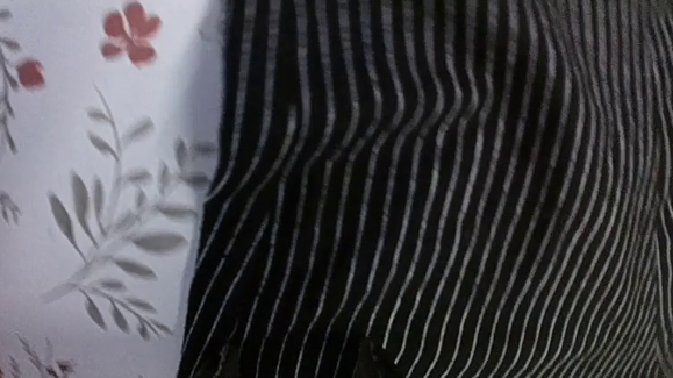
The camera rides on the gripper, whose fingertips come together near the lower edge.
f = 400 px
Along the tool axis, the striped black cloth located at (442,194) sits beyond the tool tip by 0.6 in.
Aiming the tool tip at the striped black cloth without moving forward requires 1.3 in right and 1.6 in up.
